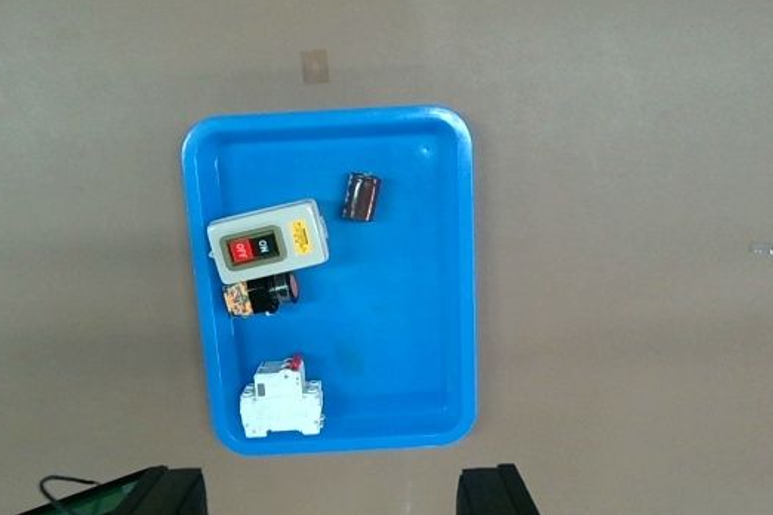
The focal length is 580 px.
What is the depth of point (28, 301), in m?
0.573
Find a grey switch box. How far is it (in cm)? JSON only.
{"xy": [270, 240], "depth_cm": 50.8}
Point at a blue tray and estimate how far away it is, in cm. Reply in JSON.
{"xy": [410, 289], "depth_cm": 57.4}
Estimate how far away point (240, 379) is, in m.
0.584
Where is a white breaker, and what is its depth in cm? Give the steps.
Pixel: (283, 404)
Edges: (240, 398), (321, 396)
Size in the image = √((321 − 240)² + (398 − 396)²) = 81 px
True size ≈ 7.9 cm
Distance from the camera = focal length × true size ÷ size in the image = 580 × 7.9 ÷ 81 = 56.6 cm
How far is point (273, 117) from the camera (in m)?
0.513
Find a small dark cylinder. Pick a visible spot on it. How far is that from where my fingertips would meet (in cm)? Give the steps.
Where the fingertips would meet: at (332, 497), depth ≈ 16.4 cm
Small dark cylinder: at (363, 199), depth ≈ 53.0 cm
Forward = object depth − fingertip depth = 53.0 − 16.4 = 36.6 cm
Right of the fingertips ≈ 0.5 cm
Down from the fingertips ≈ -13.7 cm
Distance = √(forward² + right² + down²) = √(36.6² + 0.5² + (-13.7)²) = 39.1 cm
